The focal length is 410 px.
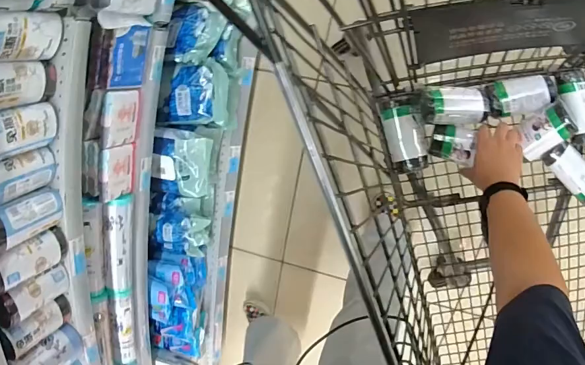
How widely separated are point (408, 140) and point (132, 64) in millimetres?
591

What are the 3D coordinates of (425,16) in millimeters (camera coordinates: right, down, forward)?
(169, -228, 491)

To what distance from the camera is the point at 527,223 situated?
1.368 ft

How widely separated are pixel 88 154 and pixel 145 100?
0.569 feet

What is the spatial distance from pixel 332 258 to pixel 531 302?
998 millimetres

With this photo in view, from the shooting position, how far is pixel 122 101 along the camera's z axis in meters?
0.81

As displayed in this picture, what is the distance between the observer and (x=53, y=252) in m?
0.66

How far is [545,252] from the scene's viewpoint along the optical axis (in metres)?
0.38

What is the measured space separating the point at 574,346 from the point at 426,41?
41.8 cm

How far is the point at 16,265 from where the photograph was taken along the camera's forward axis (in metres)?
0.59

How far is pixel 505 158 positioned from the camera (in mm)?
577

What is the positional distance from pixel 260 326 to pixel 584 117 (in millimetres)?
1060

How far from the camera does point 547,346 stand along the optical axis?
26.1 cm

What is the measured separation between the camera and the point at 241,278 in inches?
55.62

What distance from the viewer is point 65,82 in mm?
630

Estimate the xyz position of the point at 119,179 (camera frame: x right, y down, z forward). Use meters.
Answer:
(-0.393, -0.017, 0.863)

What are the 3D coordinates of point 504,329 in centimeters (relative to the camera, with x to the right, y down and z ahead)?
(20.3, 13.6, 33.1)
